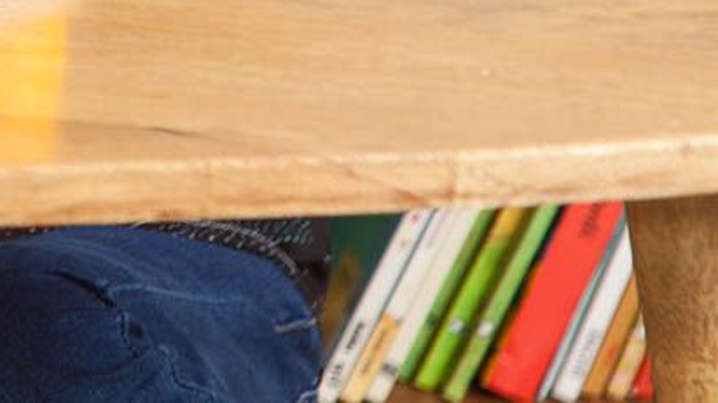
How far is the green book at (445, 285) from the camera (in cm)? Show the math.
Opposite edges: (488, 209), (401, 379)
Real size ≈ 10.4 cm
Apparent size = √((488 − 401)² + (379 − 209)²) = 191 px
Focal length ≈ 6350 px
Depth = focal length × real size / apparent size = 6350 × 10.4 / 191 = 345.8 cm
